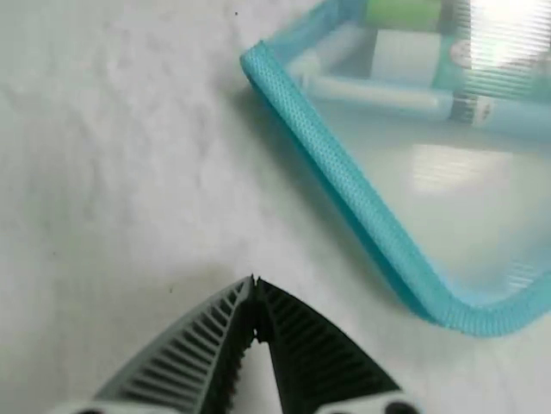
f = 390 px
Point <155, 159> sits 0.165m from the camera.
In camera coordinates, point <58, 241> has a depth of 0.164m.
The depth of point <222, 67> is 0.166m.
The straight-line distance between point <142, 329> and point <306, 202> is 0.081m.
